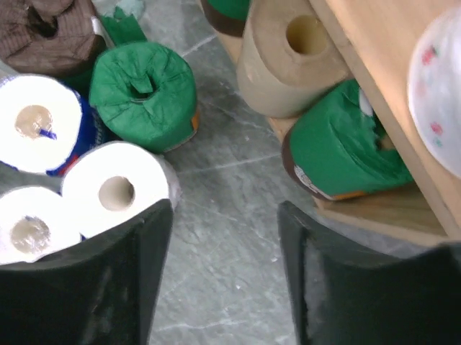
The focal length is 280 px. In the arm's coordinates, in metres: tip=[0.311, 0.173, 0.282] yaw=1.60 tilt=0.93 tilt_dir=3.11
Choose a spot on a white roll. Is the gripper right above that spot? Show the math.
White roll: pixel (39, 226)
Where the gripper would land: (218, 189)
Offset right in the picture ≈ -0.197 m
Offset up in the picture ≈ -0.040 m
Picture right, in the arm's axes = (cos(yaw), sin(yaw)) = (cos(1.60), sin(1.60)) = (-0.029, 1.000)
Picture up, in the arm's axes = (-sin(yaw), cos(yaw)) = (-1.000, -0.029)
Move = offset right × picture right + offset up × picture up = -0.197 × (-0.029, 1.000) + (-0.040) × (-1.000, -0.029) = (0.046, -0.196) m
New position = tip + move = (0.311, 0.173) + (0.046, -0.196) = (0.357, -0.023) m
Length of the move = √(0.046² + (-0.196)²) = 0.201 m
Lined up (within 0.02 m)? 0.201 ≥ 0.02, so no
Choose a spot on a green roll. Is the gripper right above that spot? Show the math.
Green roll: pixel (142, 93)
Where the gripper would land: (218, 189)
Offset right in the picture ≈ -0.087 m
Offset up in the picture ≈ 0.110 m
Picture right, in the arm's axes = (cos(yaw), sin(yaw)) = (cos(1.60), sin(1.60)) = (-0.029, 1.000)
Picture up, in the arm's axes = (-sin(yaw), cos(yaw)) = (-1.000, -0.029)
Move = offset right × picture right + offset up × picture up = -0.087 × (-0.029, 1.000) + 0.110 × (-1.000, -0.029) = (-0.107, -0.090) m
New position = tip + move = (0.311, 0.173) + (-0.107, -0.090) = (0.204, 0.083) m
Length of the move = √((-0.107)² + (-0.090)²) = 0.140 m
Lined up (within 0.02 m)? 0.140 ≥ 0.02, so no
